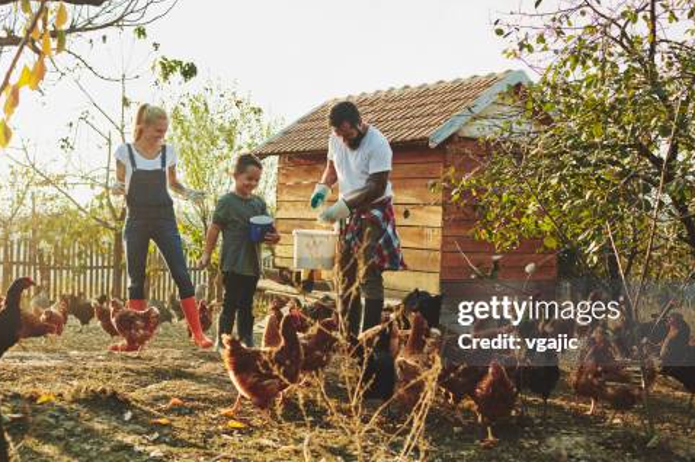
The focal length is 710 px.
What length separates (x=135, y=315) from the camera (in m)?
6.11

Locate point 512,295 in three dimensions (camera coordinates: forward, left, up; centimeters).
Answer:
(791, -184, -72)

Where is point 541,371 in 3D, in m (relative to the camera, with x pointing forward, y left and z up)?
(4.51, -1.24, -0.89)

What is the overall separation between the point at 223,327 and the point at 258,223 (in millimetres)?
903

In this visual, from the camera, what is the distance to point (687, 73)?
4644 millimetres

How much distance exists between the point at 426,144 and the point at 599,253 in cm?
366

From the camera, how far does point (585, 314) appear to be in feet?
21.2

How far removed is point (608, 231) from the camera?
172 inches

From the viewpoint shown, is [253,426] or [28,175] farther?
[28,175]

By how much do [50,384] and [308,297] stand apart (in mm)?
4578

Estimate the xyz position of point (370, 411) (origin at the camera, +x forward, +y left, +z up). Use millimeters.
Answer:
(4573, -145, -1160)

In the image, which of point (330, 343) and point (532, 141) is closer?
point (330, 343)

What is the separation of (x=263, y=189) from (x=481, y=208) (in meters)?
9.73

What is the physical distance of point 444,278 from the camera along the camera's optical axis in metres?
8.86

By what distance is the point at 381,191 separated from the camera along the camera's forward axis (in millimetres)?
4791

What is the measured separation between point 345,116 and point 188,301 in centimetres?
223

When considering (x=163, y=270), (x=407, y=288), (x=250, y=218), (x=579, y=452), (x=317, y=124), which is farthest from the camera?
(x=163, y=270)

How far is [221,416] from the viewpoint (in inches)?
174

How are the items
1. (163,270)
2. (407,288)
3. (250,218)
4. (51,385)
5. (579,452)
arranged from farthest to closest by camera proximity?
(163,270), (407,288), (250,218), (51,385), (579,452)

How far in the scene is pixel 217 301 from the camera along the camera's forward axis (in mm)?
10368

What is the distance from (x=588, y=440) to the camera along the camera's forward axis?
13.9ft

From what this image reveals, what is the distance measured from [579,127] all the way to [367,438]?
2.61m

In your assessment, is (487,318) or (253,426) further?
(487,318)
